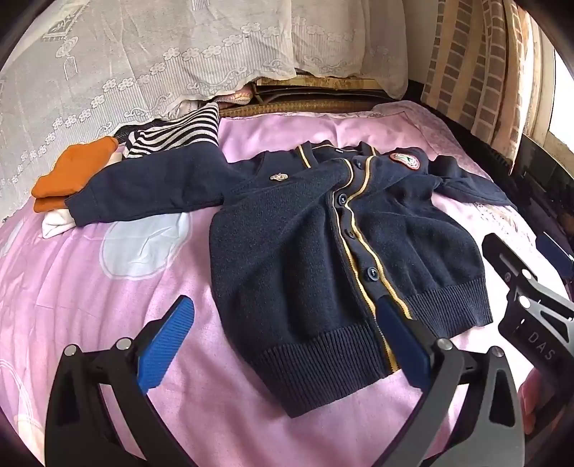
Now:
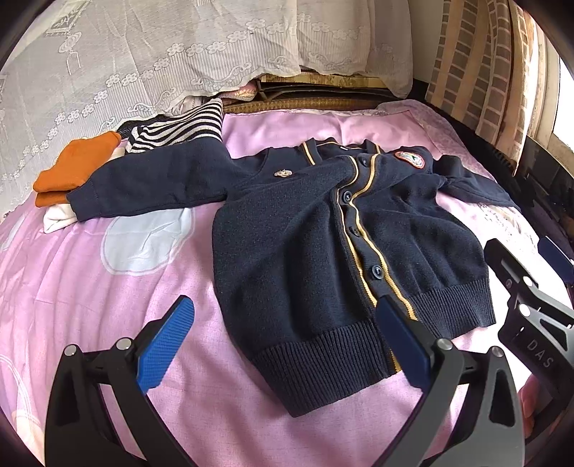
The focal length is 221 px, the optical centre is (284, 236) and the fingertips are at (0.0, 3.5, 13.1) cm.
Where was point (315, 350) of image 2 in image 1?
[312, 351]
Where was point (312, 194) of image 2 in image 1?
[308, 198]
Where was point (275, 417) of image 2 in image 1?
[274, 418]
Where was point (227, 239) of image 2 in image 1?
[224, 244]
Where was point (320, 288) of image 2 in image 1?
[316, 290]
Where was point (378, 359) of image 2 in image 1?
[374, 359]
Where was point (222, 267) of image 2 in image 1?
[220, 271]
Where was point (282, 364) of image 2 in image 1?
[279, 366]
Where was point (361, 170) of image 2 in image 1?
[356, 172]
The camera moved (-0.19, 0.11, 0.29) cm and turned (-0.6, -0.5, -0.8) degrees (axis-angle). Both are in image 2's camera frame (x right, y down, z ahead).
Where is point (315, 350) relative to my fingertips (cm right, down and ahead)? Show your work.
In image 1: (312, 351)
Lens distortion: too large to triangulate
Depth by eye: about 14.7 cm
Right of the camera: about 2.3 cm
Down from the camera: about 8.4 cm
From the fingertips = (right, down, depth) - fingertips = (2.3, 8.4, 14.7) - (0.0, 3.5, 13.1) = (2.3, 4.9, 1.6) cm
Is that point where the fingertips would close? no
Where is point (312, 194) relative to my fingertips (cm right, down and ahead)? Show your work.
In image 1: (308, 198)
Lens distortion: small
Without the rotation = (308, 198) rotated by (0.6, 0.5, 0.8) degrees = (311, 196)
Disparity in y = 196 - 194 = 2 px, too small to triangulate
Depth by eye: about 22.6 cm
Right of the camera = (x - centre x) * depth / focal length = (312 - 284) * 22.6 / 221 = 2.9 cm
Down from the camera = (y - centre y) * depth / focal length = (194 - 236) * 22.6 / 221 = -4.3 cm
From the fingertips = (right, down, depth) - fingertips = (2.9, -4.3, 22.6) - (0.0, 3.5, 13.1) = (2.9, -7.8, 9.5) cm
Is that point where the fingertips would close? no
